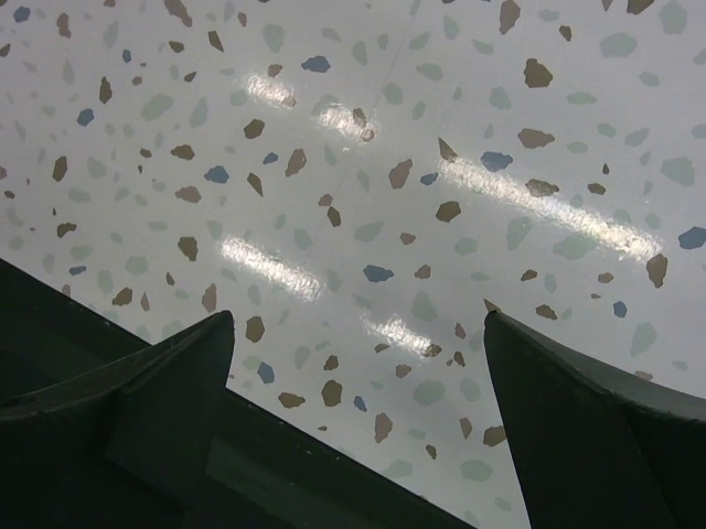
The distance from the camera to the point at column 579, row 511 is 8.5 cm.
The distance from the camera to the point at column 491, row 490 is 27.8 cm.
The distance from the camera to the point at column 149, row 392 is 9.1 cm.
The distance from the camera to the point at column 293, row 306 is 30.1 cm.
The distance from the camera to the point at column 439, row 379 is 28.2 cm.
